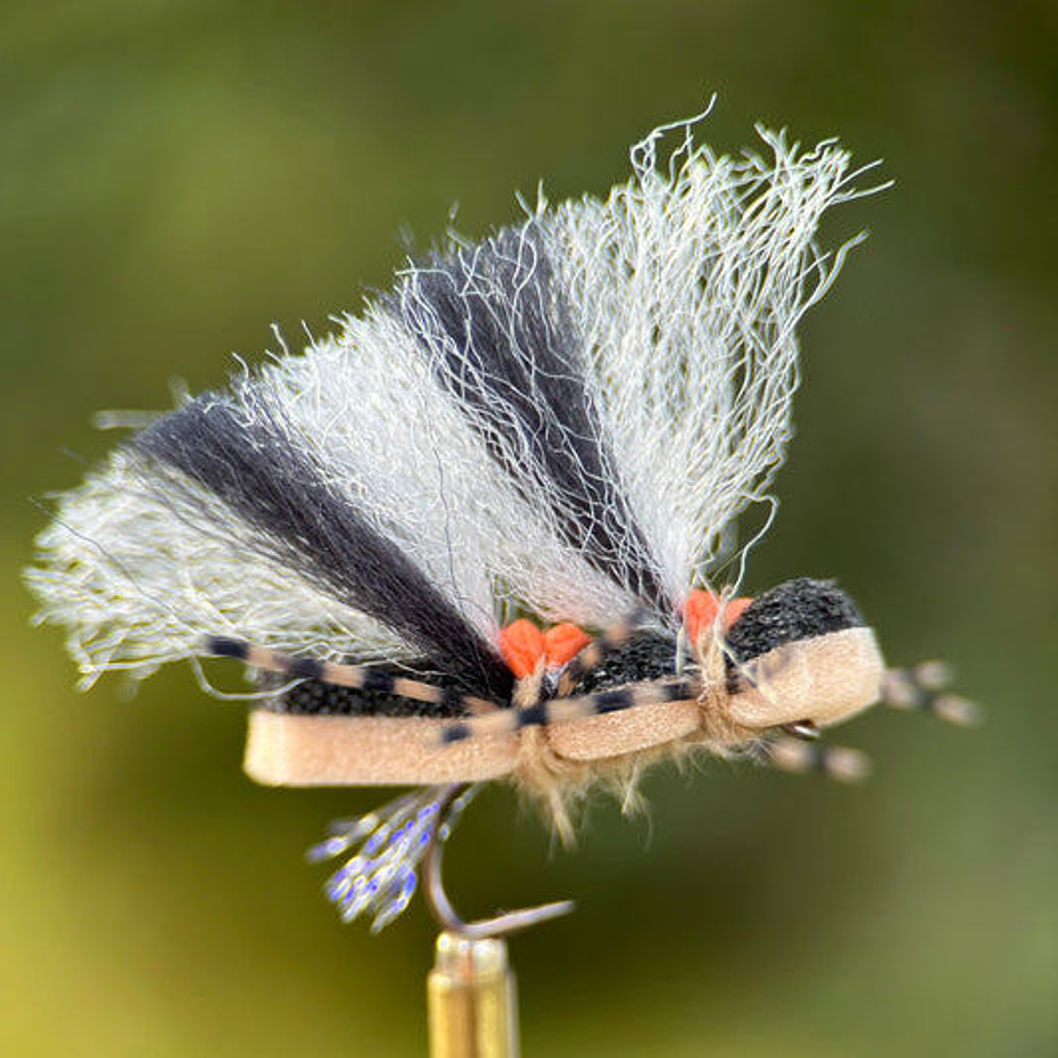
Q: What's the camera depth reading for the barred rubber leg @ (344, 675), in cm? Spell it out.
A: Five centimetres.
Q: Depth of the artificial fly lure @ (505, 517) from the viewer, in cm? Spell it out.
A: Five centimetres.
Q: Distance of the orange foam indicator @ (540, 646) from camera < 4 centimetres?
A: Nope.
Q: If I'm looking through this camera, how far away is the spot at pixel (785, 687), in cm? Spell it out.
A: Five centimetres.
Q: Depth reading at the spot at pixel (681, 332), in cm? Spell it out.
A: Six centimetres.
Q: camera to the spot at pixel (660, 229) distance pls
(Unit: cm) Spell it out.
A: Five centimetres.
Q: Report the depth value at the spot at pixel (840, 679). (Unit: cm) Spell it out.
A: Five centimetres.
